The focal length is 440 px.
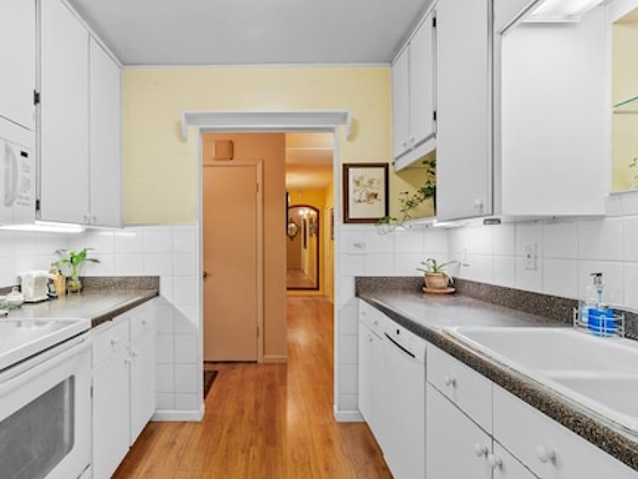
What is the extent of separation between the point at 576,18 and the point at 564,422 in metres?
1.38

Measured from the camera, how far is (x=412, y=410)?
6.08ft

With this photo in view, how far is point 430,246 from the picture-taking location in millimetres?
3079

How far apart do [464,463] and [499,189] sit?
932mm

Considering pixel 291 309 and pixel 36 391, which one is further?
pixel 291 309

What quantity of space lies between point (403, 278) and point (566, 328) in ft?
4.71

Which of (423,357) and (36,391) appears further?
(423,357)

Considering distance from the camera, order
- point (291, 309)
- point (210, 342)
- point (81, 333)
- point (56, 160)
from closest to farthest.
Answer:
point (81, 333) < point (56, 160) < point (210, 342) < point (291, 309)

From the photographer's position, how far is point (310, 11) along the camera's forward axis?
2.43 meters

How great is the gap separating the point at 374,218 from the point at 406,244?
28 cm

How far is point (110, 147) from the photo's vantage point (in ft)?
8.89

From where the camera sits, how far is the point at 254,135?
453cm

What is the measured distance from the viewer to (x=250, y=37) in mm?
2669

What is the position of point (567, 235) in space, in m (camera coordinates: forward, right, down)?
(1.84, 0.95, -0.01)

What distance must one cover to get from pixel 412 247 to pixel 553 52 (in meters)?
1.58

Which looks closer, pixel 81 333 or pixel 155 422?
pixel 81 333

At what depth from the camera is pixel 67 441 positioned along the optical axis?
4.87ft

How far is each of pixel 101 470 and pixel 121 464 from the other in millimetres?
465

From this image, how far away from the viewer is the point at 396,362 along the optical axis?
210 centimetres

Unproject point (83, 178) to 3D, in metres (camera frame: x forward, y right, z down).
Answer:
(2.30, -1.29, -0.34)

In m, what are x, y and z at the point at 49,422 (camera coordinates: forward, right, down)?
(1.37, -0.91, 0.62)

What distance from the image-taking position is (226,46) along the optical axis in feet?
9.08

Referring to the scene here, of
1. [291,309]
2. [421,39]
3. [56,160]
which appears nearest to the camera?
[56,160]
